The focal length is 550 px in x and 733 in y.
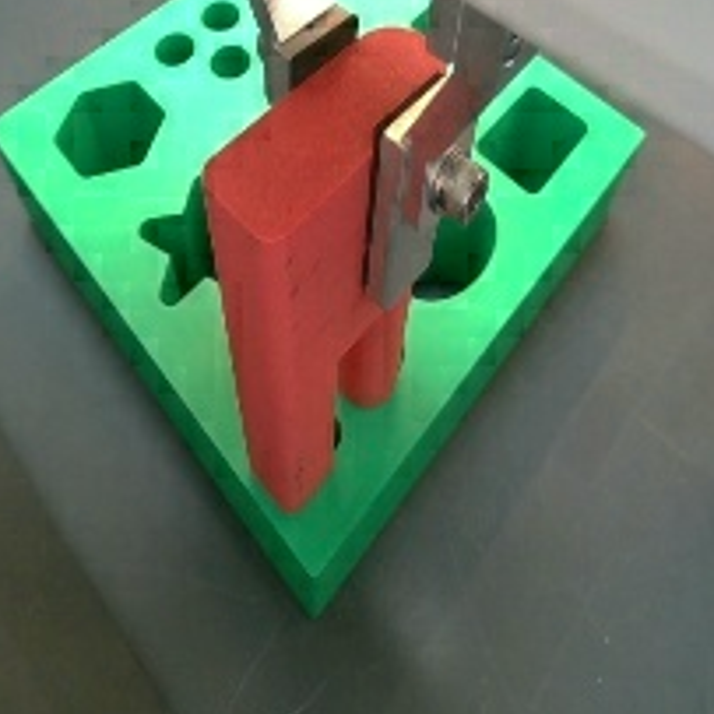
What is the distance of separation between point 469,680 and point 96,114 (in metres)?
0.269

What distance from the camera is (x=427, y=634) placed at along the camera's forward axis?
22.5 cm

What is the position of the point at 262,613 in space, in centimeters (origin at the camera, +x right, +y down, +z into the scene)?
(-3.9, 7.8, 22.3)

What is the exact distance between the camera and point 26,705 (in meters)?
0.167

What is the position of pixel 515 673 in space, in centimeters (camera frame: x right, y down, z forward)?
(6.2, 9.3, 22.2)

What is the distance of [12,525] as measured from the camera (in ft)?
0.679

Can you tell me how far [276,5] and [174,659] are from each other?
18.3 centimetres

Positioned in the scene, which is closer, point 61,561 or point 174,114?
point 61,561

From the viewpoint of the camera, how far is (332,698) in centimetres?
21.3

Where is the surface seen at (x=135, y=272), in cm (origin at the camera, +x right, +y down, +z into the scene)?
(-9.3, -2.7, 22.5)

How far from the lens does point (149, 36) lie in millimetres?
286

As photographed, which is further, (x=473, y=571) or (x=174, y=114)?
(x=174, y=114)

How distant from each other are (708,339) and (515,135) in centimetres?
12.6

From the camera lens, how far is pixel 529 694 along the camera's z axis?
0.219 metres

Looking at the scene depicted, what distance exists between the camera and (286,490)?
0.580 feet

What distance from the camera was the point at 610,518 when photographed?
0.823ft

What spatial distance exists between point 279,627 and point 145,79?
0.211 m

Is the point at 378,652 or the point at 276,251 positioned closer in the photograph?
the point at 276,251

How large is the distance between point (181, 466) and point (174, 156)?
10.9cm

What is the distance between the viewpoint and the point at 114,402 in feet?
0.836

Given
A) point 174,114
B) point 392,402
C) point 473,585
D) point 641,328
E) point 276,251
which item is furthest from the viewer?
point 641,328

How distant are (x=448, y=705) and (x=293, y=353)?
0.460 feet

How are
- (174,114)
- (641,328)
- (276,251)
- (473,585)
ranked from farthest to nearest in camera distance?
(641,328) > (174,114) > (473,585) > (276,251)
